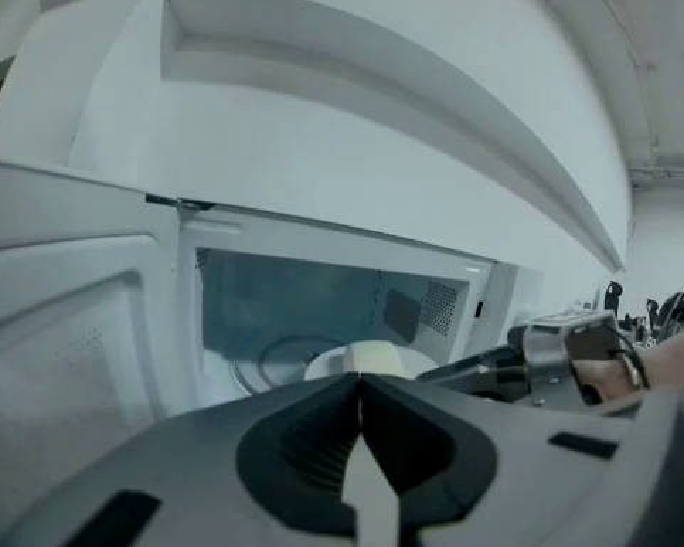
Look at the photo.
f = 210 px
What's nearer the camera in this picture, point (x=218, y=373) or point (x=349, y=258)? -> That would be point (x=349, y=258).
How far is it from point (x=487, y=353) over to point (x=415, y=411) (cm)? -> Straight line: 12.8 cm.
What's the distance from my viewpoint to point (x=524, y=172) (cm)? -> 67.3 cm, roughly.
